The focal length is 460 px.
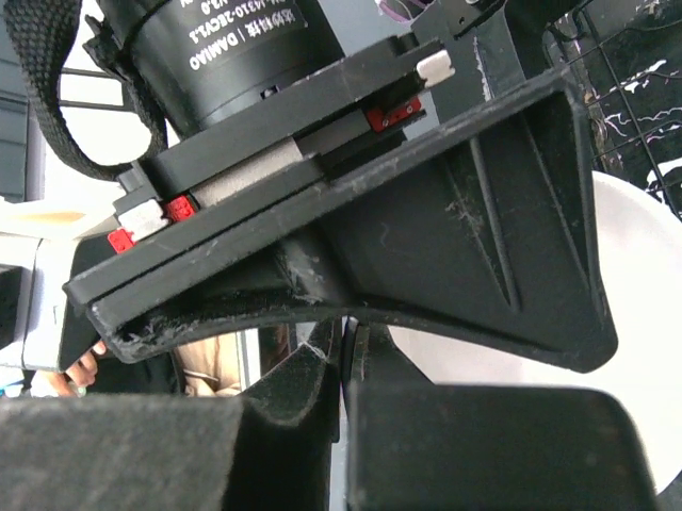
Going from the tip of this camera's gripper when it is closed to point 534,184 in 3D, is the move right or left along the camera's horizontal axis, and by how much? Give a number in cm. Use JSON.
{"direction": "right", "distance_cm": 4.0}

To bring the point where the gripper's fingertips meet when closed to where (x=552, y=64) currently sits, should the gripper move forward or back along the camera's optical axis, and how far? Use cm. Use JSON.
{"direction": "forward", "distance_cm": 18.7}

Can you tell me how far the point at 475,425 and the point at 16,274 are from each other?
0.468 feet

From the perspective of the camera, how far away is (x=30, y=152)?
1.99m

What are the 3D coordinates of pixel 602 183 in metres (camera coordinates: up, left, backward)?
(0.022, -0.081, -0.137)

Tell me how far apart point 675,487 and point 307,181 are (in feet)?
1.01

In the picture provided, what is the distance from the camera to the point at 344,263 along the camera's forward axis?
98 millimetres

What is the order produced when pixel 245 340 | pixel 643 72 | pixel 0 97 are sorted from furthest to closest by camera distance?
pixel 0 97 > pixel 245 340 > pixel 643 72

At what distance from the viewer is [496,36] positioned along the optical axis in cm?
37.7

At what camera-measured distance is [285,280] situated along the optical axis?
0.318 ft

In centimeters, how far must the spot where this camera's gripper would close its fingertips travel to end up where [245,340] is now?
58.6

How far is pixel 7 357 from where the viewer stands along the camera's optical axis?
13.7cm

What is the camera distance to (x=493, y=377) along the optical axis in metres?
0.18

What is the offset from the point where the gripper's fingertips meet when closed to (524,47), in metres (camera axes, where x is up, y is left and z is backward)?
(0.185, -0.142, -0.207)

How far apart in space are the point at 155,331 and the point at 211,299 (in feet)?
0.04

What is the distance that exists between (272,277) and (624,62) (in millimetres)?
314

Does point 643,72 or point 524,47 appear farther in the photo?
point 524,47

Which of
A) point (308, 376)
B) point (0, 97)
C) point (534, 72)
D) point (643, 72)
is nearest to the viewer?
point (308, 376)

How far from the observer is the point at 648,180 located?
0.28 meters

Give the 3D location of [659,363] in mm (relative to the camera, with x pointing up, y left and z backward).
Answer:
(-38, -112, -152)

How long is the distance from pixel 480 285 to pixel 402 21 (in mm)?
445

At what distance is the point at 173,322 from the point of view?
3.50 inches

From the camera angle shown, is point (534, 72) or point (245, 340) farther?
point (245, 340)

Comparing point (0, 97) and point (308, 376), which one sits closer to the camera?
point (308, 376)

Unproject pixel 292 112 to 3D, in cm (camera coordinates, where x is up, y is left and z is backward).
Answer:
(3.3, 1.1, -10.7)

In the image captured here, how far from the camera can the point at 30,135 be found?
6.568 ft
